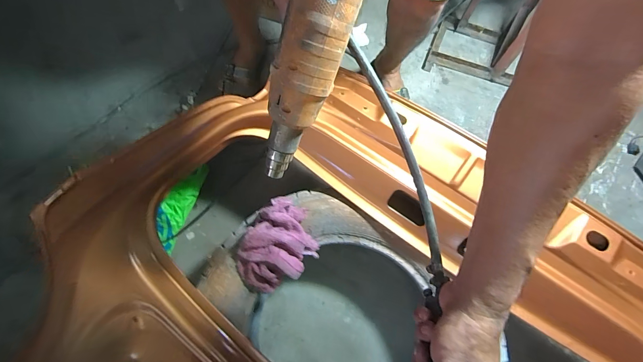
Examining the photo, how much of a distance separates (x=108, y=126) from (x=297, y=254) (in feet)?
2.363

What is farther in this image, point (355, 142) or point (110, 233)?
point (355, 142)

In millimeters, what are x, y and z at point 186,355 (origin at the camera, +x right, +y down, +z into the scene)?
(-218, 279, 472)

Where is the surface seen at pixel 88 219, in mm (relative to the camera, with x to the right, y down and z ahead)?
(-388, 64, 490)

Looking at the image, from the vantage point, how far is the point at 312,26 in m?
0.279

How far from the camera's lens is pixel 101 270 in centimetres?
46.8

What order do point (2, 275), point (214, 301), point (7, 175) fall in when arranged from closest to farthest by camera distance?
point (214, 301) → point (2, 275) → point (7, 175)

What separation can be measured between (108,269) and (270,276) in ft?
0.870

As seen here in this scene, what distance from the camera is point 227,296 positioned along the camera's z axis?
0.564 m

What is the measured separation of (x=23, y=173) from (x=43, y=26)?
0.724m

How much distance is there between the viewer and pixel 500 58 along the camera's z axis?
0.892 metres

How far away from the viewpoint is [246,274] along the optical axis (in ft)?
1.844

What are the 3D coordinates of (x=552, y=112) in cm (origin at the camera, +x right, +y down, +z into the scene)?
(18.4, -5.5, 23.5)

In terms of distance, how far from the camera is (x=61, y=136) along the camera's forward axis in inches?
37.09

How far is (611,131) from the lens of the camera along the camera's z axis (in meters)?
0.222

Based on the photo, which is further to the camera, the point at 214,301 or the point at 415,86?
the point at 415,86

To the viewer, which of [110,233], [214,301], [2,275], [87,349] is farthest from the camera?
[2,275]

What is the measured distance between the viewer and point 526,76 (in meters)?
0.249

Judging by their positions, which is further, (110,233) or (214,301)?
(214,301)

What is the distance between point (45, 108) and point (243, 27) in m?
0.704

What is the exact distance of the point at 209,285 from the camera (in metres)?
0.562

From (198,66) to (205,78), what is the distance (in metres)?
0.053

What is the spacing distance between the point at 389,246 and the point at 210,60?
723mm
